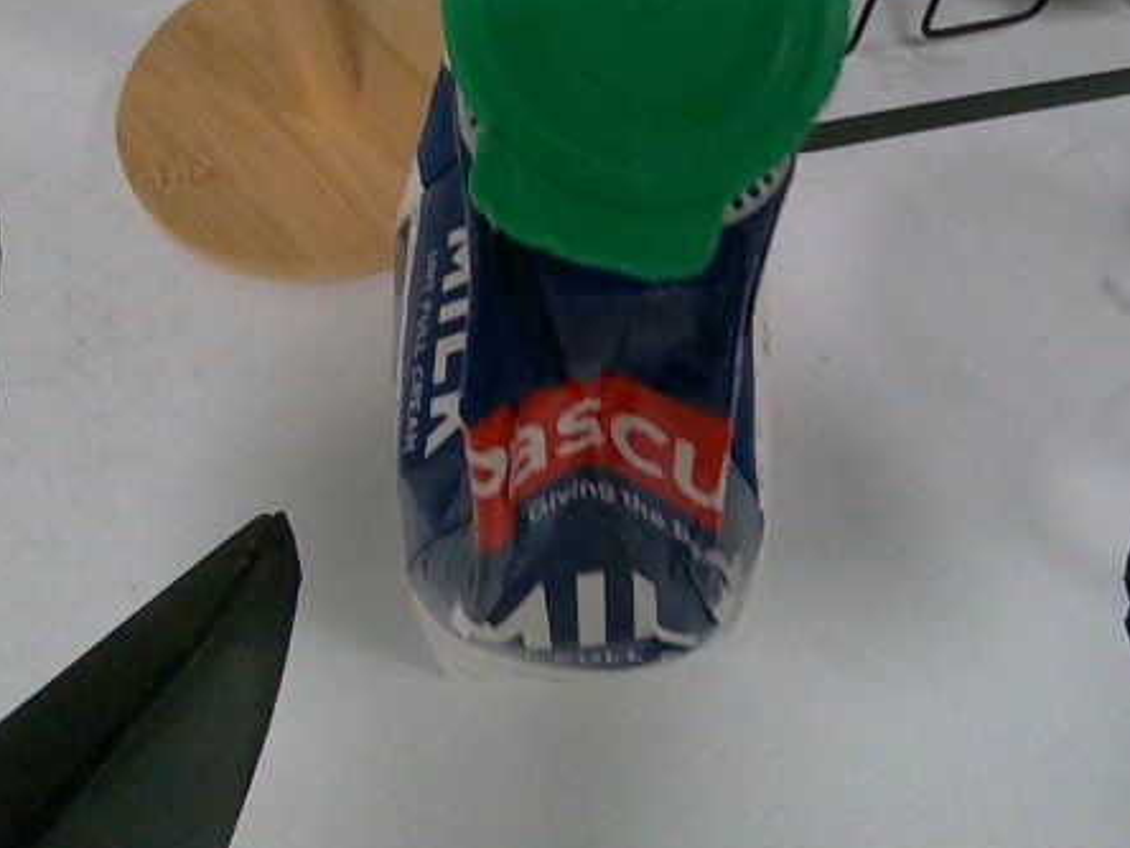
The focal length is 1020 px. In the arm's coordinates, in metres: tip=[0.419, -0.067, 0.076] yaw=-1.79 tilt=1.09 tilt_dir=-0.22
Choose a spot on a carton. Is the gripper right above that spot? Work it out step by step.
Carton: at (601, 347)
Going straight down, the gripper lands at: (687, 533)
Error right in the image ≈ -0.009 m
Error up in the image ≈ 0.009 m
Image right, in the arm's axes = (cos(yaw), sin(yaw)) = (cos(-1.79), sin(-1.79)) = (-0.217, -0.976)
Image up, in the arm's axes = (-sin(yaw), cos(yaw)) = (0.976, -0.217)
Move = error right · image right + error up · image up = -0.009 · (-0.217, -0.976) + 0.009 · (0.976, -0.217) = (0.011, 0.007) m
New position = tip + move = (0.419, -0.067) + (0.011, 0.007) = (0.430, -0.060) m
Length of the move = √(0.011² + 0.007²) = 0.013 m
Lined up (within 0.02 m)? 0.013 < 0.02, so yes
